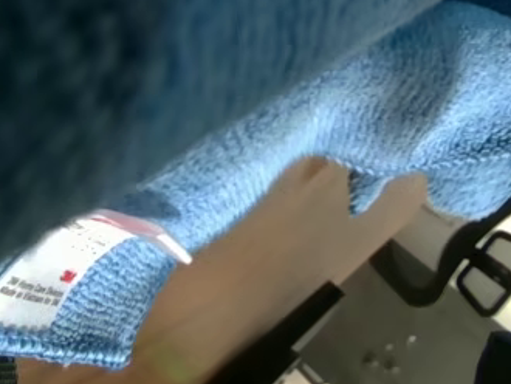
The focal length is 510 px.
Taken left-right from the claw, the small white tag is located 3.6cm left.
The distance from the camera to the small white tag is 8.8cm.
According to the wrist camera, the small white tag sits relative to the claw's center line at 1.5cm up.
